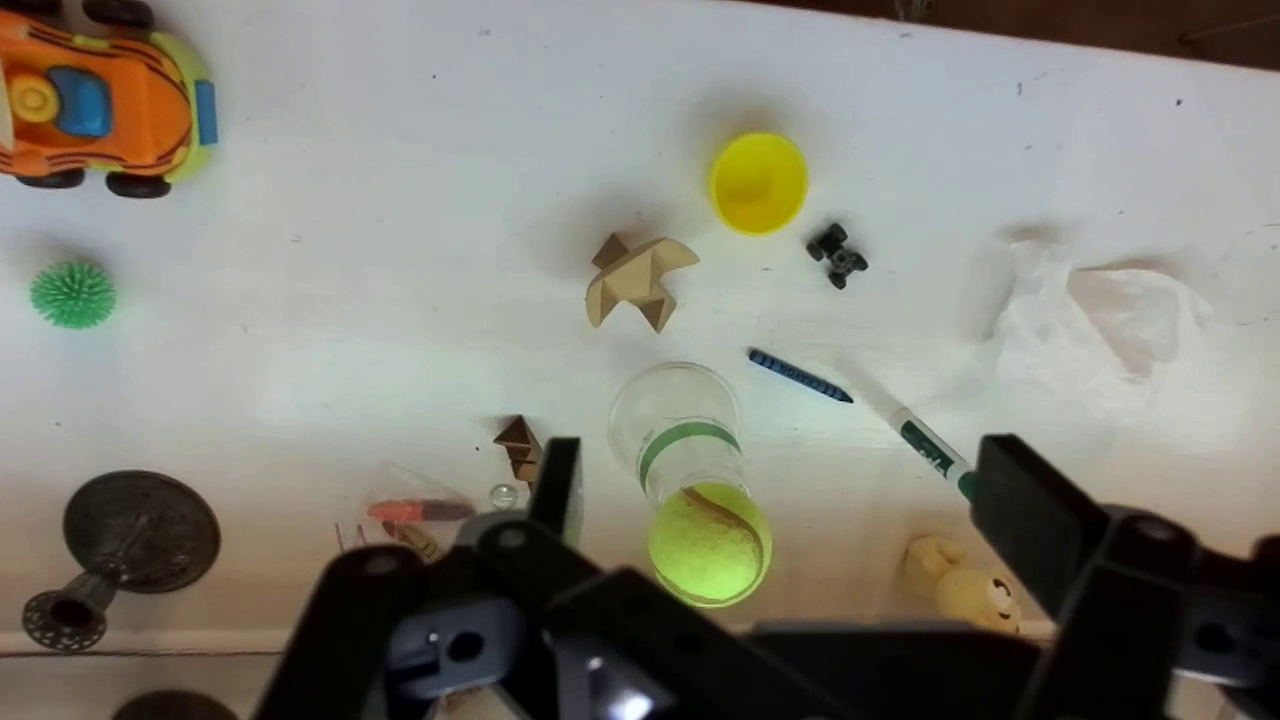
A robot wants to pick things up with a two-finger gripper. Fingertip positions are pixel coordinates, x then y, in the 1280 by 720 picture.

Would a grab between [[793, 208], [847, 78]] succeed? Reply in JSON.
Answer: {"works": false, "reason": "finger_hits_object"}

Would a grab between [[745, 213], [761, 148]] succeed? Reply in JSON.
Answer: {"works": false, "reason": "too_narrow"}

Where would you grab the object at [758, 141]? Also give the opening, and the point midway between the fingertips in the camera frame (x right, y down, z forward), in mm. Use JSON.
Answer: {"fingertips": [[720, 239], [779, 117]], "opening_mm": 80, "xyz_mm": [64, -113, 448]}

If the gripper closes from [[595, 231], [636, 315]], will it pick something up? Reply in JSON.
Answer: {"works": true}

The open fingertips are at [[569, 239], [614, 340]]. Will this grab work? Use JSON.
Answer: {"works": true}

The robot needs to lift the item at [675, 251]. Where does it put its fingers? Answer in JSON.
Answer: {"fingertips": [[570, 297], [694, 233]]}

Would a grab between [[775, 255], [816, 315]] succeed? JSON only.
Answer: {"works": false, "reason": "misses"}

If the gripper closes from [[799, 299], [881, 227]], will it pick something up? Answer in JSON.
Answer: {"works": true}

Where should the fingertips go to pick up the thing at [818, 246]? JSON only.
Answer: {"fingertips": [[807, 277], [862, 232]]}

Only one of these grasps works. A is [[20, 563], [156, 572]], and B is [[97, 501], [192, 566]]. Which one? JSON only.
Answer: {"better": "A", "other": "misses"}

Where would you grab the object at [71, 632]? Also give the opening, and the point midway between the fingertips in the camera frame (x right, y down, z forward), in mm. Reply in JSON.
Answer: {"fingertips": [[42, 558], [144, 614]], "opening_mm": 63, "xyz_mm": [-326, 132, 436]}

